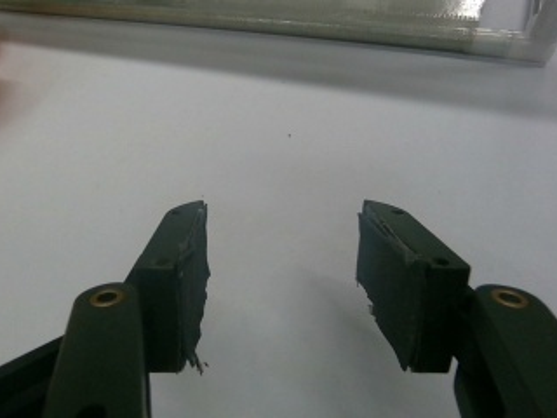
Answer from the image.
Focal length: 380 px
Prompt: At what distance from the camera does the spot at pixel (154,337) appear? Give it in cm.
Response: 6.9

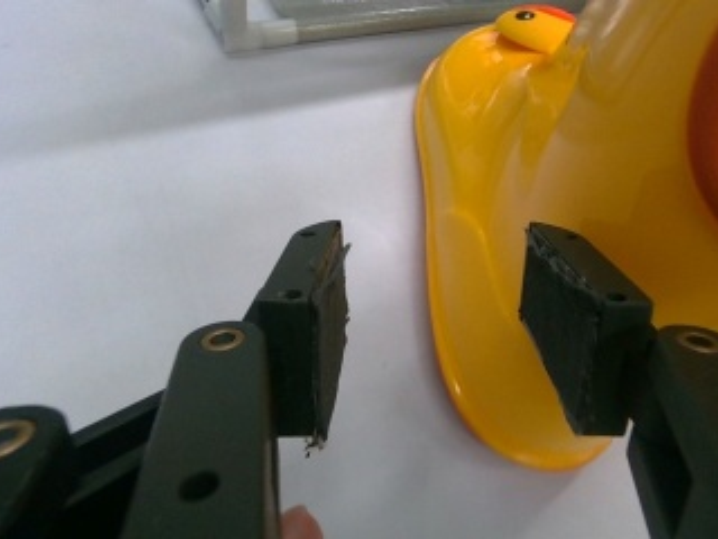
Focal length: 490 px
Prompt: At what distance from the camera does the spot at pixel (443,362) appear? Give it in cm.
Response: 15.4

